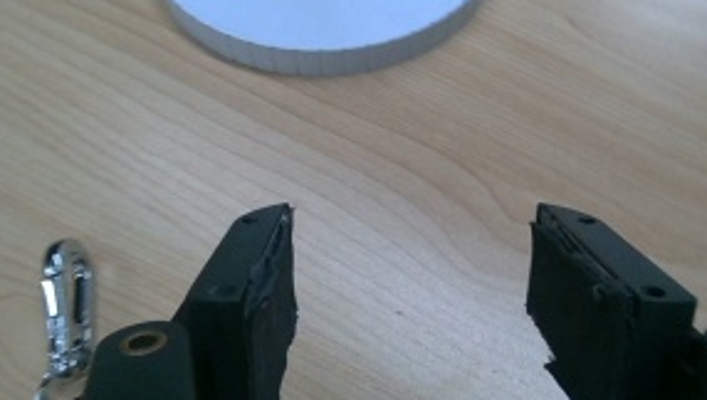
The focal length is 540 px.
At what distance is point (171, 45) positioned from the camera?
24.6cm

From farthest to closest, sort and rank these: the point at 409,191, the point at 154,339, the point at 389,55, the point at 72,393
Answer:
the point at 389,55 > the point at 409,191 > the point at 72,393 > the point at 154,339

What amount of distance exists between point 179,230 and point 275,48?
8.5 centimetres

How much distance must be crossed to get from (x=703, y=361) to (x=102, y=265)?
7.42 inches

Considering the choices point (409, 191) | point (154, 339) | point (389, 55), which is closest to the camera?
point (154, 339)

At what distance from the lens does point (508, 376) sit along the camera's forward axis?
0.573 feet

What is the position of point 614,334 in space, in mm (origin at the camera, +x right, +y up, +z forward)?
(35, -18, 71)

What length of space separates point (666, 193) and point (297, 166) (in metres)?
0.144

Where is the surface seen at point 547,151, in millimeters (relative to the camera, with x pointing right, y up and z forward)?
(79, 19, 216)

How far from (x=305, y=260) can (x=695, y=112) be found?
175mm

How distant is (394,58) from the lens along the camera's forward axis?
0.234 m

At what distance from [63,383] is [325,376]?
0.085 m

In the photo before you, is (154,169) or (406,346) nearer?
(406,346)

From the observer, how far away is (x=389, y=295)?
189mm

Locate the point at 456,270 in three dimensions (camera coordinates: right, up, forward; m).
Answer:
(0.037, -0.025, 0.193)

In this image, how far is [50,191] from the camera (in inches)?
8.34

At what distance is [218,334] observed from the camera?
7.1cm

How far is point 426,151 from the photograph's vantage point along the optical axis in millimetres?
217

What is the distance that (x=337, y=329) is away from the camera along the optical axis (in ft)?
0.602

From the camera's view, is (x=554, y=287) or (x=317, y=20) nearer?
(x=554, y=287)

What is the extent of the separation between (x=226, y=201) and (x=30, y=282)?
7.4 centimetres

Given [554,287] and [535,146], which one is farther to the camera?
[535,146]

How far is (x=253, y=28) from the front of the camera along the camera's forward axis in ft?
0.760
